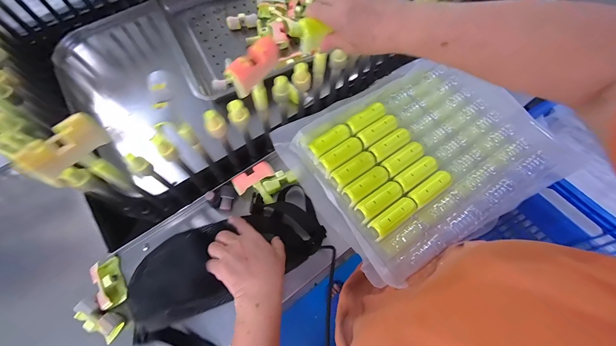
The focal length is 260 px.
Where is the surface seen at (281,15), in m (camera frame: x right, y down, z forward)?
(-0.071, -0.422, 0.695)

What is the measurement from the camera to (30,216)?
0.617m

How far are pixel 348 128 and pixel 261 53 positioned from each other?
0.625ft

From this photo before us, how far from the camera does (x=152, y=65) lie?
0.839m

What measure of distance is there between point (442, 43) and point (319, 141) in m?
0.213

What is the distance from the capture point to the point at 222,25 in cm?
69.8

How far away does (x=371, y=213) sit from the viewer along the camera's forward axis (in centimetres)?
38.3

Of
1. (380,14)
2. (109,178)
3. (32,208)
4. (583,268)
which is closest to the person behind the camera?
(583,268)

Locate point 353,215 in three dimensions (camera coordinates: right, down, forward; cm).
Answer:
(7.8, 7.3, 44.5)

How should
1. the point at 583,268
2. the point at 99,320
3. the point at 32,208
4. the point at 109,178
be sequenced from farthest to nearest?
the point at 32,208, the point at 99,320, the point at 109,178, the point at 583,268

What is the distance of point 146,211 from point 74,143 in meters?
0.243

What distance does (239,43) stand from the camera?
2.218 feet

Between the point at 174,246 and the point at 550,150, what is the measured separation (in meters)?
0.642

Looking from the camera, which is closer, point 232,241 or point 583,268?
point 583,268

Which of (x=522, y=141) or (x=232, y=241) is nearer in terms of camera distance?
(x=232, y=241)

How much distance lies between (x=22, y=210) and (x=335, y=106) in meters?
0.753

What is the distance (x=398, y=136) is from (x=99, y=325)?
1.832 feet

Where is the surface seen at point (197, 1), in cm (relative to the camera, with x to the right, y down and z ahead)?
(-30.9, -48.1, 72.8)

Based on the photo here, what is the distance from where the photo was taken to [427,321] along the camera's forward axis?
0.243 m

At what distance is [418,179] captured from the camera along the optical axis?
40.8cm

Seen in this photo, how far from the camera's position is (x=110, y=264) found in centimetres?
44.5

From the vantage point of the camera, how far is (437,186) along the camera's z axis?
0.403 meters

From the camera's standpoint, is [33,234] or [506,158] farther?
[33,234]
